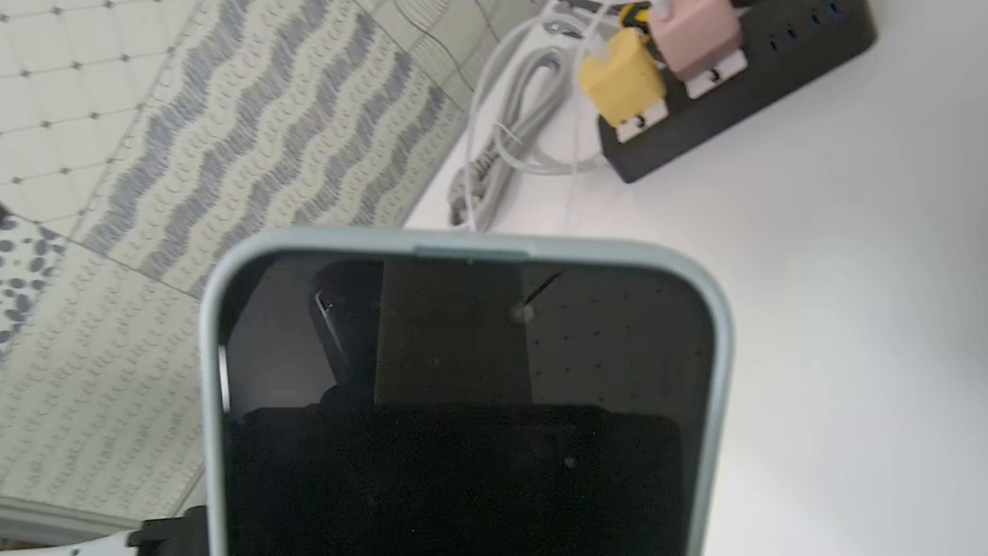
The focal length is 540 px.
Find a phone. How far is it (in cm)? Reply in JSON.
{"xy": [463, 401], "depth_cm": 8.1}
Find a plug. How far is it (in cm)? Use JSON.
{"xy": [619, 73], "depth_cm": 34.8}
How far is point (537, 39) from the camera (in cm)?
54.5
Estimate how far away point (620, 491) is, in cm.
8.3
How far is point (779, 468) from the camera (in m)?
0.269
